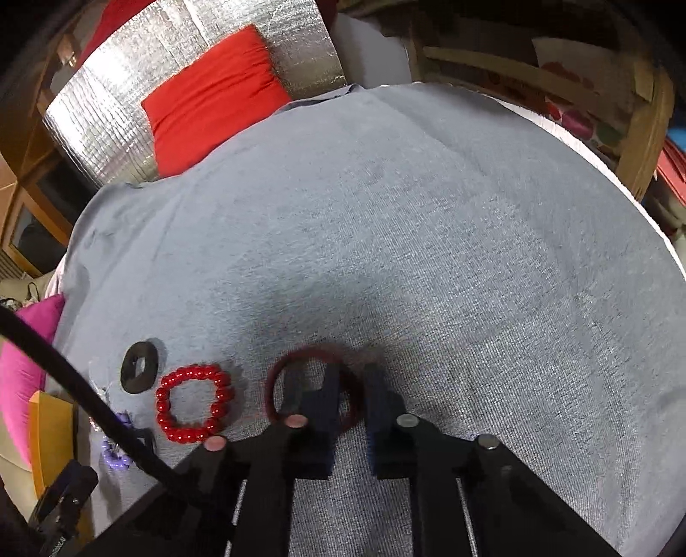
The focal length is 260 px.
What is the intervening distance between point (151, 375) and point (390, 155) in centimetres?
27.1

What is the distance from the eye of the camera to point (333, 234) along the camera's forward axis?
175 mm

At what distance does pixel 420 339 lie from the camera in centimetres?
12.4

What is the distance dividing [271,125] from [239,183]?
209mm

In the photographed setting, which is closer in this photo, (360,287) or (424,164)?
(360,287)

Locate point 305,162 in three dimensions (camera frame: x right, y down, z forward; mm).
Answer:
(-42, -142, 243)

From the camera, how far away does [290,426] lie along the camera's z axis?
0.074 m

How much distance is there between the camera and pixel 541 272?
0.120 meters

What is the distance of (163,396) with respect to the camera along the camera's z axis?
140 mm

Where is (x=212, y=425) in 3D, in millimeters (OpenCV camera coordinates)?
(-74, 69, 120)

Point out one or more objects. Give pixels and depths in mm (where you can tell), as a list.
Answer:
- grey cloth (428, 236): 153 mm
- thin dark-red ring band (274, 400)

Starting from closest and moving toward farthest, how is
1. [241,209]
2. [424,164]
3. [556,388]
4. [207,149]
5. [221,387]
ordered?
[556,388] < [221,387] < [424,164] < [241,209] < [207,149]

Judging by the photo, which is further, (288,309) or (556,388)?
(288,309)

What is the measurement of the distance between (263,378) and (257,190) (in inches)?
7.64

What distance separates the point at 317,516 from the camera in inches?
3.58

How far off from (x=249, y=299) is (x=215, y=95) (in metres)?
0.659

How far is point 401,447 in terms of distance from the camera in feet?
0.234

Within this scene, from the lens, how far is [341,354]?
13.1 cm
